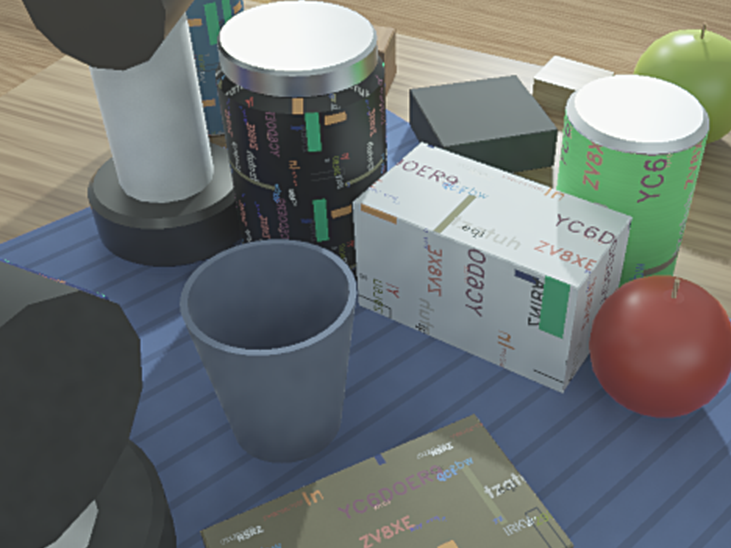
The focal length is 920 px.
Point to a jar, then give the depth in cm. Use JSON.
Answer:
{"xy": [302, 120], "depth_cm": 44.9}

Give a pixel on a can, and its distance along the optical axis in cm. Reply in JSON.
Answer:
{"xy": [636, 163], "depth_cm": 44.1}

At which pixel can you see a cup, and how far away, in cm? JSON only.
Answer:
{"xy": [274, 313], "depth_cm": 44.9}

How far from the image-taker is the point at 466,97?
630 mm

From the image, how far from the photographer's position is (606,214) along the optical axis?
17.94 inches

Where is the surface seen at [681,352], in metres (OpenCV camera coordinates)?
(0.143, 0.035, 0.404)

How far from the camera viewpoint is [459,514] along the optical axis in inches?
14.66

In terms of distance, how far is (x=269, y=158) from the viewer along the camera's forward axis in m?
0.466

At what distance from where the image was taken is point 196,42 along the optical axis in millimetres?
604

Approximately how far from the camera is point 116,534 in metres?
0.372

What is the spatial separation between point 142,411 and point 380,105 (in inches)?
7.55

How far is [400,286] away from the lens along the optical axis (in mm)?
487

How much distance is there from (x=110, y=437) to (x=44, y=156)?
0.355 meters

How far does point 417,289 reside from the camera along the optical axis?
48.0 centimetres

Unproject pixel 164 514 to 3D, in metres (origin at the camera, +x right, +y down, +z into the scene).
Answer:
(-0.080, 0.097, 0.383)
